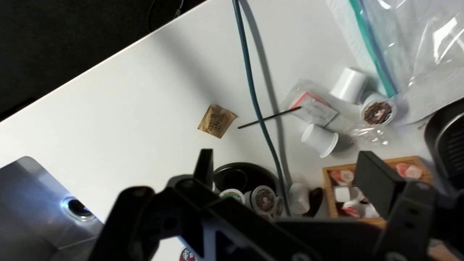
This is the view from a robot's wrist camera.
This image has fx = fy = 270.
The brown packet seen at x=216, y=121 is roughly 4.9 cm across.
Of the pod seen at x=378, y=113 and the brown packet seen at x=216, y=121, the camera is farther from the brown packet.
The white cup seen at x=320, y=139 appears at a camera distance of 43.6 cm.
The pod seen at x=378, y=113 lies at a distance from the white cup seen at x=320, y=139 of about 9.3 cm.
